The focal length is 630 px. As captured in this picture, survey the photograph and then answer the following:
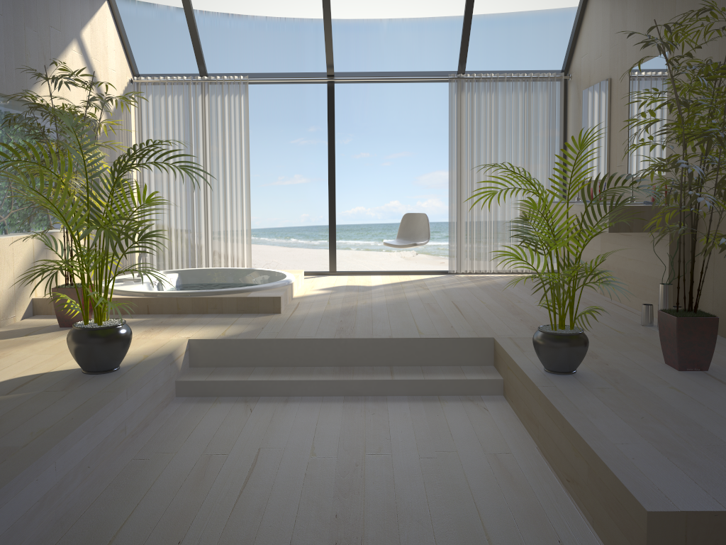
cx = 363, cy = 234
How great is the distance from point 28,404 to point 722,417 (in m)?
2.76

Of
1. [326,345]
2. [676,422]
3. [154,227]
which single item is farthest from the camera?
[154,227]

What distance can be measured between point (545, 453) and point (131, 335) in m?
2.03

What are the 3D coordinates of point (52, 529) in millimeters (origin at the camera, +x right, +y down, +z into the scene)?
(-1050, 995, 2124)

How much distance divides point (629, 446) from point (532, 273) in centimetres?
470

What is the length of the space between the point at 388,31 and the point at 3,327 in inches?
560

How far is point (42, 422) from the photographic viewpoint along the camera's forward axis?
239 centimetres

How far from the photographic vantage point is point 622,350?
11.2ft

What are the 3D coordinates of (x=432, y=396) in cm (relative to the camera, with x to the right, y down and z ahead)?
(38, 90, 349)

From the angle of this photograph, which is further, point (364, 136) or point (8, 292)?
point (364, 136)

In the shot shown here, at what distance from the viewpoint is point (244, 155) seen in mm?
6598

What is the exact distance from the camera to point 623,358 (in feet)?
10.7

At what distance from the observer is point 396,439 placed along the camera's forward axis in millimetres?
2880

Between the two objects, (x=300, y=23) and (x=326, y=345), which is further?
(x=300, y=23)

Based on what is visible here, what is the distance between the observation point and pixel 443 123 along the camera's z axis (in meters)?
16.7

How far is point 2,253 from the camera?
13.8 ft

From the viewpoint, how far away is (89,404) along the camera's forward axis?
102 inches

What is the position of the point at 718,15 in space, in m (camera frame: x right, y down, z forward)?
(2.12, -1.31, 3.75)

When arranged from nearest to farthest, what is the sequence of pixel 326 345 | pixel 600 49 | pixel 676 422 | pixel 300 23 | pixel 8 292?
1. pixel 676 422
2. pixel 326 345
3. pixel 8 292
4. pixel 600 49
5. pixel 300 23

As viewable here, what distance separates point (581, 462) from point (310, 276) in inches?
184

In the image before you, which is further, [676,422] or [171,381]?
[171,381]

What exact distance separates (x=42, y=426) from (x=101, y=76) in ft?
14.0

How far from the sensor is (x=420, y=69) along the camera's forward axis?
657 inches
